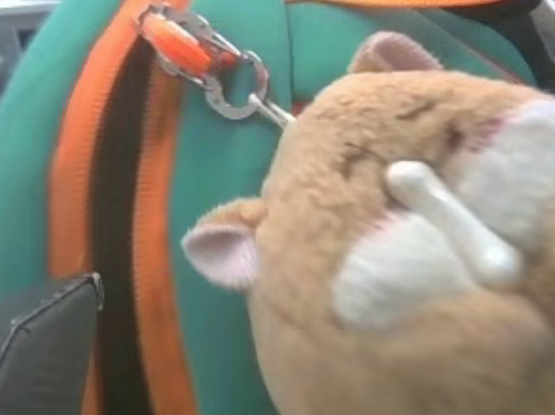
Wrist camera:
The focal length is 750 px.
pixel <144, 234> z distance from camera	149mm
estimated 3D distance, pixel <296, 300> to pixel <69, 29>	94mm
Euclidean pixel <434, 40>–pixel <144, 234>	80mm
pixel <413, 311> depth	103mm
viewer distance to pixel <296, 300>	109mm
